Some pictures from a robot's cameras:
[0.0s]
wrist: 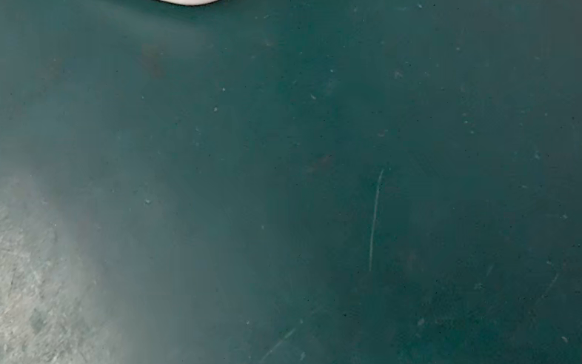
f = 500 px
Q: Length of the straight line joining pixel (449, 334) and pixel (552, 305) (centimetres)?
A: 4.6
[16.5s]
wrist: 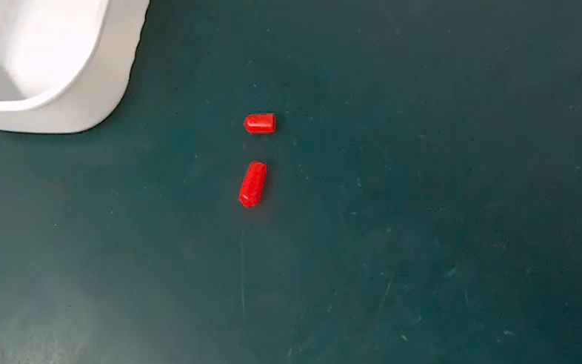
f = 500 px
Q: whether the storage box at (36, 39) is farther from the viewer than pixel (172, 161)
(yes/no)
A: Yes.
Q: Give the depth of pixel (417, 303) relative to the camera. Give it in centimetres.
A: 28.0
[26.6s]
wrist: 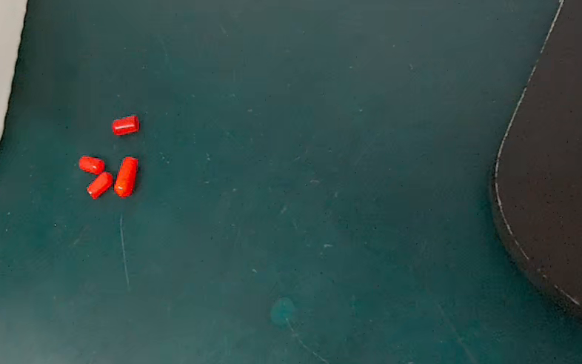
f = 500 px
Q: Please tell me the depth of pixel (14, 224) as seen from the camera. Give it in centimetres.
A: 33.0
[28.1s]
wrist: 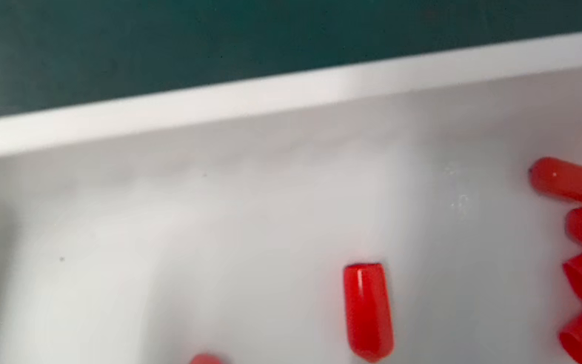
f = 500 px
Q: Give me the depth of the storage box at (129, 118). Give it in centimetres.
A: 8.4
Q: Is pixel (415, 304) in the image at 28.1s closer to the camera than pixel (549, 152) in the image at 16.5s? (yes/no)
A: Yes.
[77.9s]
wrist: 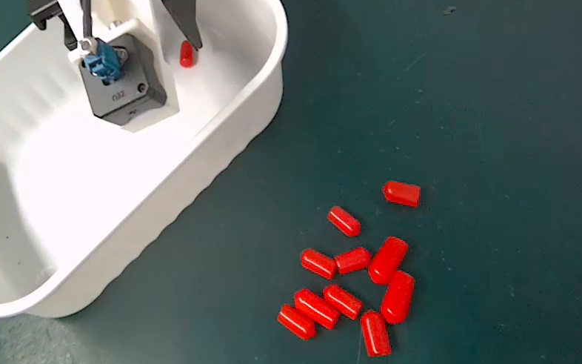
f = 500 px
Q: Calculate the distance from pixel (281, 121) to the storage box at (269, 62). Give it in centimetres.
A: 6.7
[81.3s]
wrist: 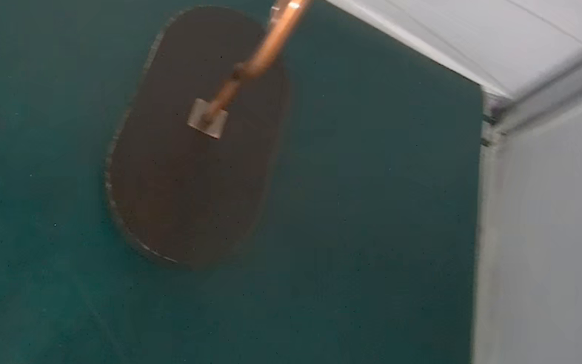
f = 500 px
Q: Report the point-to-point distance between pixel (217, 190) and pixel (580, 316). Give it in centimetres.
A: 32.0
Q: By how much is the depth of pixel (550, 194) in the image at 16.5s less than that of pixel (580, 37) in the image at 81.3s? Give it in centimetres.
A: 26.9
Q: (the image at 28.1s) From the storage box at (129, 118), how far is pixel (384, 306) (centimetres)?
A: 10.9
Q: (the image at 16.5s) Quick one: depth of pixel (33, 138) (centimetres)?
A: 35.3
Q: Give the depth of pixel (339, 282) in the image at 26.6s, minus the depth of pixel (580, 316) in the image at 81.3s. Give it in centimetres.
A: -19.7
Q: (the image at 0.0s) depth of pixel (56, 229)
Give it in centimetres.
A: 25.7
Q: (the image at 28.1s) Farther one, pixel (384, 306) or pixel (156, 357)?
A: pixel (384, 306)
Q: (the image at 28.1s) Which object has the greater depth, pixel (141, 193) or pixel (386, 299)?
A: pixel (386, 299)
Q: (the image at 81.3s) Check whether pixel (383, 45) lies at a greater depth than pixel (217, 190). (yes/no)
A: Yes.
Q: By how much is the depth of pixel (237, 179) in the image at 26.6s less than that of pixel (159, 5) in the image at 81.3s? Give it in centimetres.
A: 11.9
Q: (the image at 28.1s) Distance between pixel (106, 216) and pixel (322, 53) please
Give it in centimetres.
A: 8.6
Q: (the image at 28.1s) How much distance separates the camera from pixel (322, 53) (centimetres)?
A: 17.0
